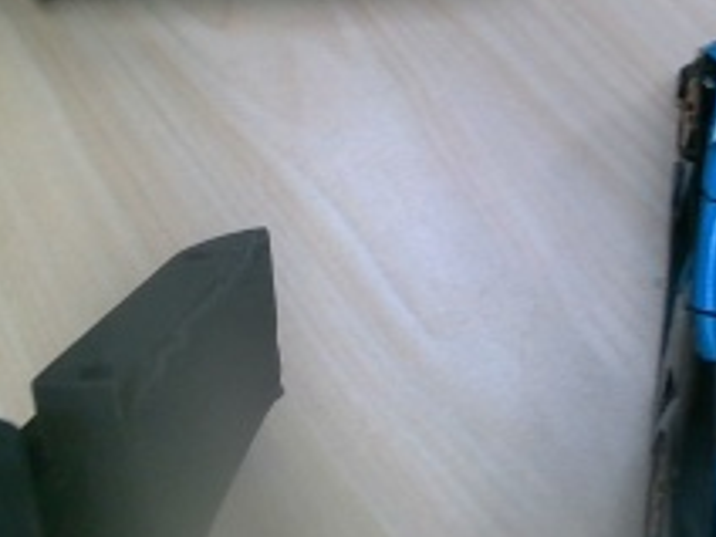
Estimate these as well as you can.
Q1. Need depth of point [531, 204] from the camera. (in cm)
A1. 17.2 cm

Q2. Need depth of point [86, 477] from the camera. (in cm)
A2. 7.2 cm

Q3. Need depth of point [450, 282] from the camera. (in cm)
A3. 16.7 cm

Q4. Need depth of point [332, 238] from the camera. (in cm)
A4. 17.8 cm

